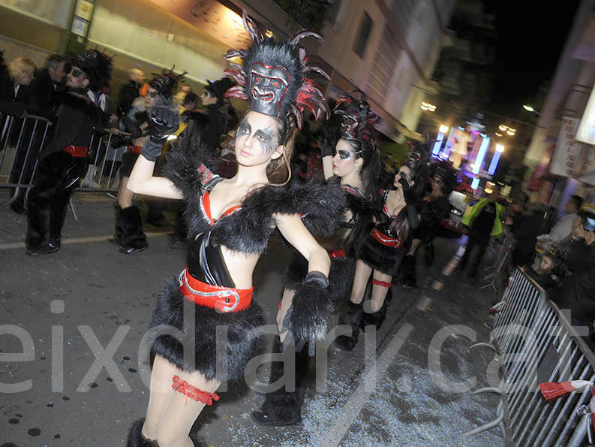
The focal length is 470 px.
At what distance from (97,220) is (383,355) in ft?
15.0

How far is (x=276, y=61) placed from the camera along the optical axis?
251 cm

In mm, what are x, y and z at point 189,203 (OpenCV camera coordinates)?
(-620, -112, 2653)

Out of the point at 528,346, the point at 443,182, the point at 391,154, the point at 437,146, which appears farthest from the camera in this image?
the point at 437,146

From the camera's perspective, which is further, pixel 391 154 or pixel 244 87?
pixel 391 154

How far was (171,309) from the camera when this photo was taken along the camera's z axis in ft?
8.23

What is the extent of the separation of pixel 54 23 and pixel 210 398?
10.2 meters

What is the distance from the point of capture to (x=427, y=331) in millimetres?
7016

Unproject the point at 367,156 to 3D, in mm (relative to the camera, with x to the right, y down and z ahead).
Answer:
(714, -686, 4802)

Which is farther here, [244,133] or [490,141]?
[490,141]

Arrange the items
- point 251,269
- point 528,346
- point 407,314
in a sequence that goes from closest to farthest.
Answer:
point 251,269 < point 528,346 < point 407,314

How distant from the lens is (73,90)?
5.15m

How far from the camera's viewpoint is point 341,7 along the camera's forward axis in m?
18.8

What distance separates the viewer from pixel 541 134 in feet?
103

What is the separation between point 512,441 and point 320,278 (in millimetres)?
3244

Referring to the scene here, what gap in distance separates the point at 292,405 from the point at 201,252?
183 centimetres

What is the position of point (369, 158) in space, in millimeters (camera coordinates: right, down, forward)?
(749, -681, 4877)

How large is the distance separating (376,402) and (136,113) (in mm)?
5286

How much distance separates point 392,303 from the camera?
790 cm

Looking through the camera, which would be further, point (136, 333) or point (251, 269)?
point (136, 333)

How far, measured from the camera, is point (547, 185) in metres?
21.9

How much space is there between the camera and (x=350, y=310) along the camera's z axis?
5.25m

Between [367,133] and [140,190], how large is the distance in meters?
2.78
